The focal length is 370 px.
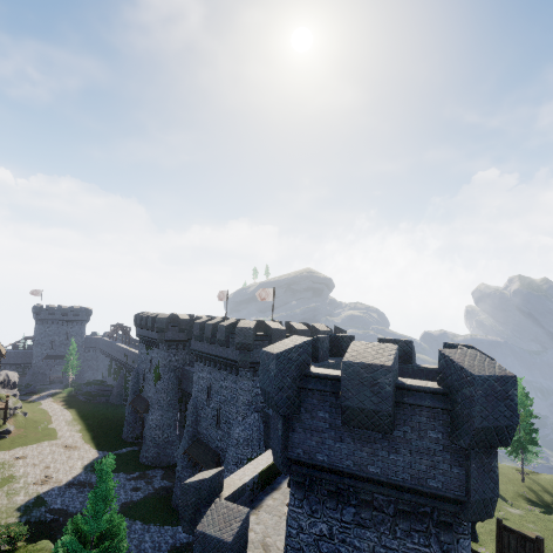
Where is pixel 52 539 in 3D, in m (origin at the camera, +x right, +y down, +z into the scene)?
(-17.27, 20.30, 28.08)

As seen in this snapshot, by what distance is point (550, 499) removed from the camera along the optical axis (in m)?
49.9

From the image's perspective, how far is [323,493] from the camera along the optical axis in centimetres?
1135

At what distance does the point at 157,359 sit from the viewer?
46.1m

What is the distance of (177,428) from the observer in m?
44.6

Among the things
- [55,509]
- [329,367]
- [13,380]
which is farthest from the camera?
[13,380]

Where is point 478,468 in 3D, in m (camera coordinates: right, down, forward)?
(4.93, 4.73, 9.47)

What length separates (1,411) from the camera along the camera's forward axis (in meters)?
48.6

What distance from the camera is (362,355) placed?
10.8 meters

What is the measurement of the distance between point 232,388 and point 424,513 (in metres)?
21.8

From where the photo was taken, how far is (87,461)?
138 ft

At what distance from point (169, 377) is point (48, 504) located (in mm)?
16742

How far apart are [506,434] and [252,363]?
21.4 m

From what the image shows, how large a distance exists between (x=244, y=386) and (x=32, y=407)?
52105 mm

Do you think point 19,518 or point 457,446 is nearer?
point 457,446

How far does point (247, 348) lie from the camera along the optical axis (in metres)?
28.8

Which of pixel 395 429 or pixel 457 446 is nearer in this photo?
pixel 457 446

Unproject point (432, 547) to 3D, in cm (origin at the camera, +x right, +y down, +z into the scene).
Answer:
(407, 714, 1006)

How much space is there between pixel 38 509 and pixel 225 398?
61.5ft

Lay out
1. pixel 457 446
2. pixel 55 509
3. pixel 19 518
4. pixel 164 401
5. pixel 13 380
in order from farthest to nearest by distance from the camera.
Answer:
pixel 13 380
pixel 164 401
pixel 55 509
pixel 19 518
pixel 457 446

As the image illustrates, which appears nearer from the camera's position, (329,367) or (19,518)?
(329,367)

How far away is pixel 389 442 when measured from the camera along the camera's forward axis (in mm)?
10343

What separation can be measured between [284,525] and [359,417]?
336 inches
